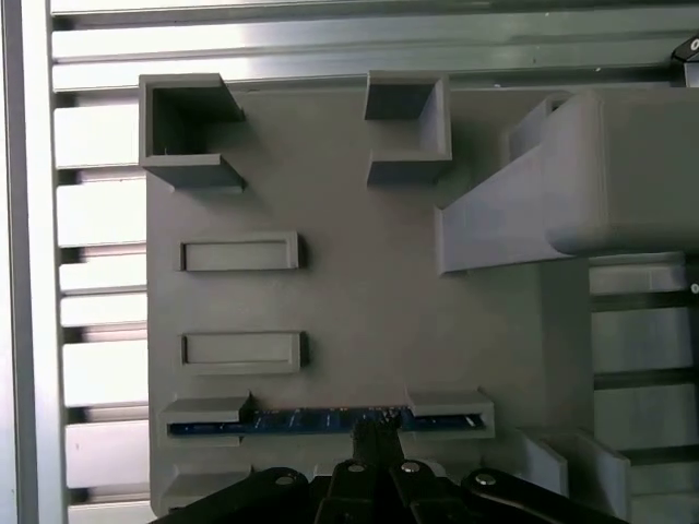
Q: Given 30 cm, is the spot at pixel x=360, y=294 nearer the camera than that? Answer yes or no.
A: Yes
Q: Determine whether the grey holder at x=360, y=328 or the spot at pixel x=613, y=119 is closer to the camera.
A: spot at pixel x=613, y=119
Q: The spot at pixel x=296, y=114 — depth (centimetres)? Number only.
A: 21
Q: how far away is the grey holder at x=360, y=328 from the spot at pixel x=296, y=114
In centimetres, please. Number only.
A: 11
